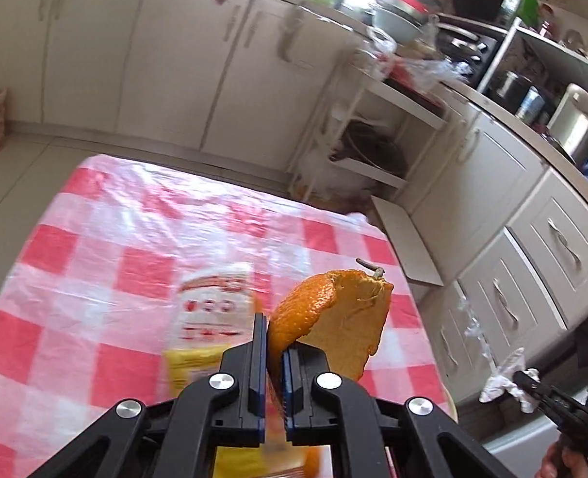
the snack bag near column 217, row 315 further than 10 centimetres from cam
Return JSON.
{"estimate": true}

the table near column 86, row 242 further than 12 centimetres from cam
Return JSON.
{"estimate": true}

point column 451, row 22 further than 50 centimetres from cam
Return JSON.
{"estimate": true}

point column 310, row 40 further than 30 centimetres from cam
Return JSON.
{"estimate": true}

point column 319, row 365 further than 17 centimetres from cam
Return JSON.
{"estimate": false}

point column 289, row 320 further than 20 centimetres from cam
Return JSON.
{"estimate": false}

